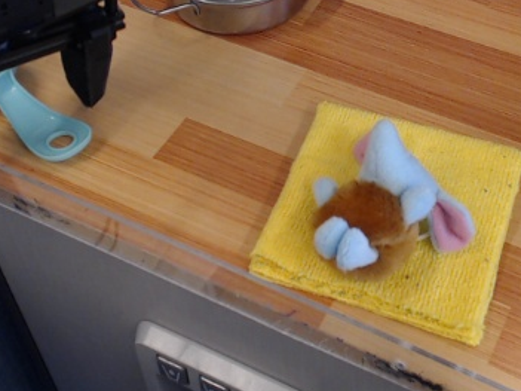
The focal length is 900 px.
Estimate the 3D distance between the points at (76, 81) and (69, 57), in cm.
1.3
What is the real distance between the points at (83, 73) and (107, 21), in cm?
3.3
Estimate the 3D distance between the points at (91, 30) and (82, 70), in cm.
3.0
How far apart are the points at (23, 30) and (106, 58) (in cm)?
5.1
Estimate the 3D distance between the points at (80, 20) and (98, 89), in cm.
4.0
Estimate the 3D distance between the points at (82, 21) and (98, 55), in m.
0.018
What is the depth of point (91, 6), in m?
0.434
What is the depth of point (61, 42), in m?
0.431
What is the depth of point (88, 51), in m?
0.432
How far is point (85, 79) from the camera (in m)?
0.450
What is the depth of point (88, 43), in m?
0.429
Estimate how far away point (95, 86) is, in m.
0.453
